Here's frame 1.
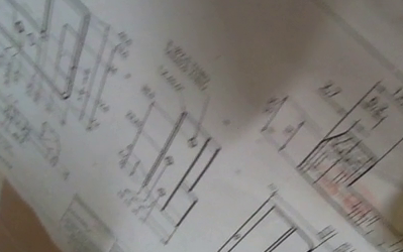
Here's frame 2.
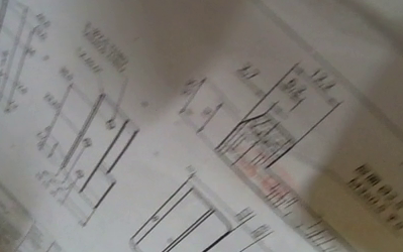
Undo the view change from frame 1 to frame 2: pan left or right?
Left.
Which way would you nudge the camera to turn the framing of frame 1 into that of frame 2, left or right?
Right.
